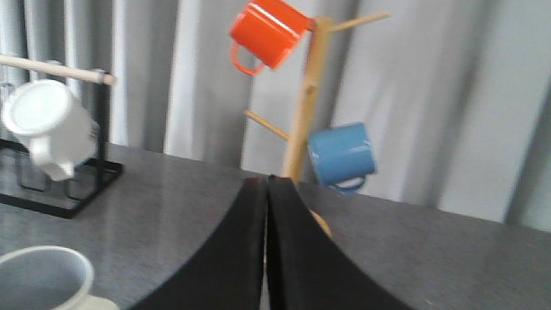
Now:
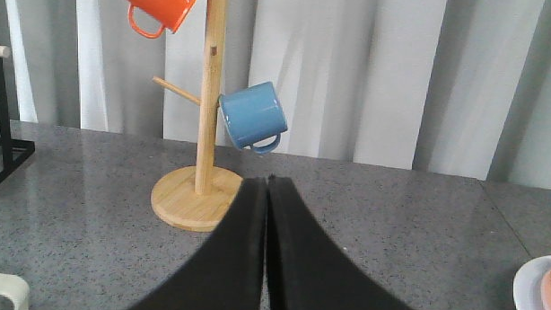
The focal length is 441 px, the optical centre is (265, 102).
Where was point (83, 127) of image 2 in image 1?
[168, 153]
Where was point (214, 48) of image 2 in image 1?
[310, 87]
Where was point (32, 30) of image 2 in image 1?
[133, 59]
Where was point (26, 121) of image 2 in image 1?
[117, 144]
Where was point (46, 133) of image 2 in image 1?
[134, 157]
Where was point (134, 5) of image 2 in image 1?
[238, 44]
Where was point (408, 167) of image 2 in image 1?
[499, 220]
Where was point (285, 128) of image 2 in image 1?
[373, 170]
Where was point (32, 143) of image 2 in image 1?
[121, 165]
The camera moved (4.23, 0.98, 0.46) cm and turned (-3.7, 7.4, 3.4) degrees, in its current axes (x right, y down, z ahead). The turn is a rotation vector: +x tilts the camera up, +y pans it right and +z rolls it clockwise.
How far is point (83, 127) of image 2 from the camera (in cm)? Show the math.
In image 1: (168, 153)
Lens distortion: small
Corrected for the turn = (168, 153) rotated by (3.7, -7.4, -3.4) degrees = (109, 133)
Shift in x = 109 - 83 = 26 px
Pixels from centre = 109 - 265 = -156 px
Depth = (focal length · move right - pixels from centre · move ahead) / shift = (441 · 4.23 - (-156) · 0.46) / 26 = (1865.43 - (-71.76)) / 26 = 1937.19 / 26 = 74.5 cm
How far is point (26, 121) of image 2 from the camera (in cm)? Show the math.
In image 1: (117, 144)
Lens distortion: small
Corrected for the turn = (117, 144) rotated by (3.7, -7.4, -3.4) degrees = (53, 128)
Shift in x = 53 - 26 = 27 px
Pixels from centre = 53 - 265 = -212 px
Depth = (focal length · move right - pixels from centre · move ahead) / shift = (441 · 4.23 - (-212) · 0.46) / 27 = (1865.43 - (-97.52)) / 27 = 1962.95 / 27 = 72.7 cm
